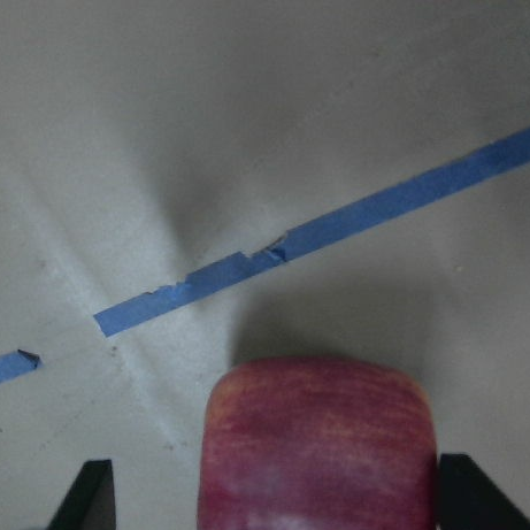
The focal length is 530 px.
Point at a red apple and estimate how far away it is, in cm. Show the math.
Pixel: (319, 459)
Edge pixels: (202, 454), (435, 454)
Span in pixels = 435 - 202 = 233 px
True span ≈ 6.8 cm
Distance from the camera = focal length × true span / span in pixels = 530 × 6.8 / 233 = 15.5 cm
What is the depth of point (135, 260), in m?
0.179
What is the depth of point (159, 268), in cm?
17.9
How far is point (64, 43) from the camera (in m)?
0.152
